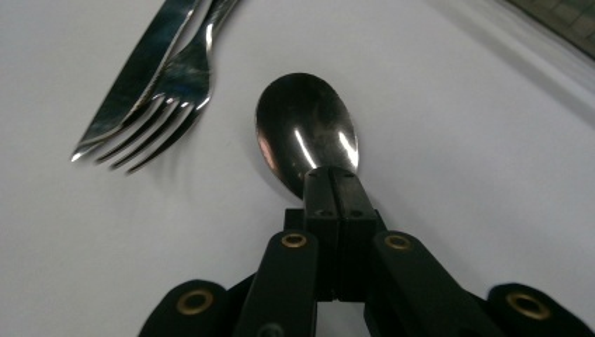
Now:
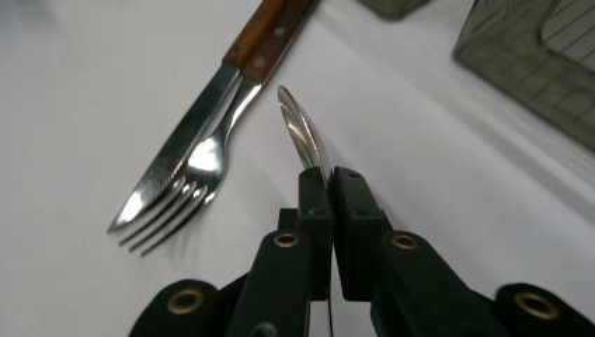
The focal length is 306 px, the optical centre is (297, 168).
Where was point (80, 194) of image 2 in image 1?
[25, 114]
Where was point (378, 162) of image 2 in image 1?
[386, 71]
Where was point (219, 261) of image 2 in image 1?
[219, 182]
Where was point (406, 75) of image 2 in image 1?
out of view
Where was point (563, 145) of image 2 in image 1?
[565, 54]
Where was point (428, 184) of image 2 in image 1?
[439, 93]
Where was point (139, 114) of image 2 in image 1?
[92, 18]
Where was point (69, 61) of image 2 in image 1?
out of view
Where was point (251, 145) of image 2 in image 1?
[242, 54]
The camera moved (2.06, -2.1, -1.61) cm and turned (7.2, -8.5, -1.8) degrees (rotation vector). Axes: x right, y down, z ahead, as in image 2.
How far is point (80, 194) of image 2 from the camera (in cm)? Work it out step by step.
Same point in image 1: (25, 114)
Lens distortion: small
Without the rotation = (25, 114) rotated by (-7.2, 8.5, 1.8) degrees = (101, 150)
Disparity in y = 150 − 194 = -44 px
Pixels from centre = 150 − 168 = -18 px
Depth = (focal length × move down − pixels from centre × move ahead) / disparity = (306 × (-2.1) − (-18) × (-1.61)) / (-44) = (-642.6 − 28.98) / (-44) = -671.58 / (-44) = 15.3 cm
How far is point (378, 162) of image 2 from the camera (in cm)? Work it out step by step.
Same point in image 1: (386, 71)
Lens distortion: small
Without the rotation = (386, 71) rotated by (-7.2, 8.5, 1.8) degrees = (437, 111)
Disparity in x = 437 − 378 = 59 px
Pixels from centre = 437 − 297 = 140 px
Depth = (focal length × move right − pixels from centre × move ahead) / disparity = (306 × 2.06 − 140 × (-1.61)) / 59 = (630.36 − (-225.4)) / 59 = 855.76 / 59 = 14.5 cm
